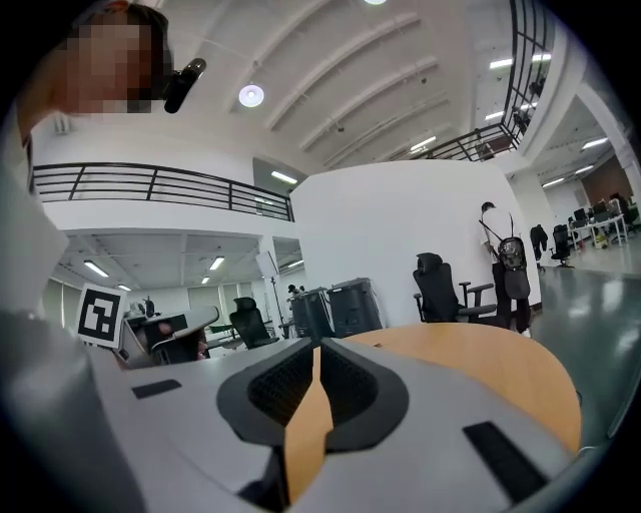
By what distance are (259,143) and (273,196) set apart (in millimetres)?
1790

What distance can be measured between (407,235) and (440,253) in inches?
21.76

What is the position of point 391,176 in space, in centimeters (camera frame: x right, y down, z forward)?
(122.1, -145.1, 221.5)

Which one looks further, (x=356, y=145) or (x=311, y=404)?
(x=356, y=145)

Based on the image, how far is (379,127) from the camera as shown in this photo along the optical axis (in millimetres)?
4368

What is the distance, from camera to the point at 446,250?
1.759 m

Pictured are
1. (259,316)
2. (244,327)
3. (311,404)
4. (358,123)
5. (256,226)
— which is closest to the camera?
(311,404)

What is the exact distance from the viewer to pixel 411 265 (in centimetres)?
207.2

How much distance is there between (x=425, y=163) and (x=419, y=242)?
129.2 centimetres

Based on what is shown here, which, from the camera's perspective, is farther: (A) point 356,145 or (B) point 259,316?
(A) point 356,145

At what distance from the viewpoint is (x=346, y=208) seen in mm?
2767

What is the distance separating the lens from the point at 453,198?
1658 mm

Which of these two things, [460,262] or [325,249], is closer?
[460,262]

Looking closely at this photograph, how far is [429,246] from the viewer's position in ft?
6.260

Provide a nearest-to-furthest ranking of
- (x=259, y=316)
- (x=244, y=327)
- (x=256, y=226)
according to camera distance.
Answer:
(x=244, y=327)
(x=259, y=316)
(x=256, y=226)

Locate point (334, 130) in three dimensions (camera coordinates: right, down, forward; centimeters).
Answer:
(56.4, -484.6, 451.4)

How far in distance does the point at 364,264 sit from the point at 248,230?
2.197m

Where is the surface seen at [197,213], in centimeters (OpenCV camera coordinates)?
(-198.6, -80.7, 204.6)

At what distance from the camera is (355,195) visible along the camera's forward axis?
264.3 cm

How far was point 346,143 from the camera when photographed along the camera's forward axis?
516.8 centimetres

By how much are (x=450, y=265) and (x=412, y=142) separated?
21.804 feet

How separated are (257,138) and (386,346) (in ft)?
18.067

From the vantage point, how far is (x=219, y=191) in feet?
8.520
